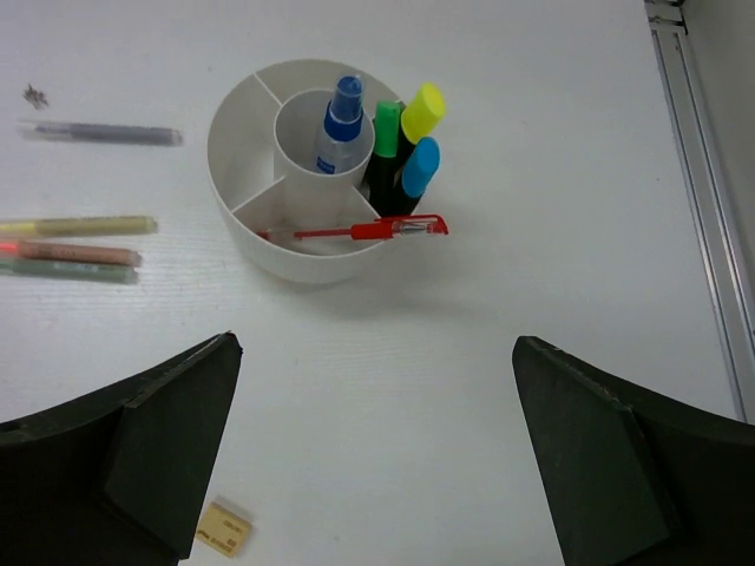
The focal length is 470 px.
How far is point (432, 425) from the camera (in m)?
0.368
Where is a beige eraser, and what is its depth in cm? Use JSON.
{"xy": [221, 530], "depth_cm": 31.1}
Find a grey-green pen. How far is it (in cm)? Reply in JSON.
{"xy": [38, 268], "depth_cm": 33.6}
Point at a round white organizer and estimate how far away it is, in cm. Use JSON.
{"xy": [257, 105], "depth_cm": 32.2}
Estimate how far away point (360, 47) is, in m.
0.448
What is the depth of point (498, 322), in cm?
40.1
